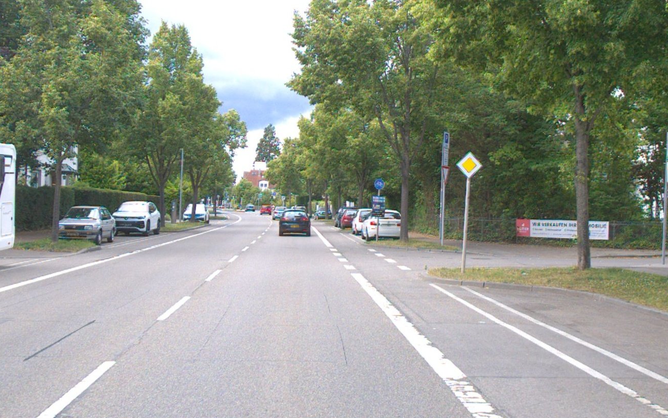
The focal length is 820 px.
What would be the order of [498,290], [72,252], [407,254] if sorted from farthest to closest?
[407,254], [72,252], [498,290]

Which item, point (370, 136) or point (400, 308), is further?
point (370, 136)

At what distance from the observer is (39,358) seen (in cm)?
825

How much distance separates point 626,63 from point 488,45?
16.1ft

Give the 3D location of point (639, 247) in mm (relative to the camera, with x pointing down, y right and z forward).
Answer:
(1426, 12008, 32711)

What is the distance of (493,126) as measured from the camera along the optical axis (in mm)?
36548

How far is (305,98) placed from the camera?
35235 mm

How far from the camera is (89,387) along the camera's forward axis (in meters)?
7.02

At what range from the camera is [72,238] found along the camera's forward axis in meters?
30.4

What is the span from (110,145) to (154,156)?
1158 cm

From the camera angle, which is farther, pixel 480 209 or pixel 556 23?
pixel 480 209

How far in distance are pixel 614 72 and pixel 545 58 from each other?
191 cm

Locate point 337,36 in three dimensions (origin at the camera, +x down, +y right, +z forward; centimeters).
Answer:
(-588, 11, 2948)

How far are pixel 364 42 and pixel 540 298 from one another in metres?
17.1

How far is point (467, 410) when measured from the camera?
21.1 feet

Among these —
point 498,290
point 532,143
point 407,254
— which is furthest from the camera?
point 532,143

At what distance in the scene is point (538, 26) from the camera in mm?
18322

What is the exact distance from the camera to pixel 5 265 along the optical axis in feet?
68.1

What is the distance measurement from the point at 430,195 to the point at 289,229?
7.96 metres

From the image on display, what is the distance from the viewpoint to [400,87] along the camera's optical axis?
31.1 metres

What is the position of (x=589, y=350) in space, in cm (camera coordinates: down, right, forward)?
(149, 284, 923)

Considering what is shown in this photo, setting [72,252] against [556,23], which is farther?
[72,252]

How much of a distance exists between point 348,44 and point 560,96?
33.9ft
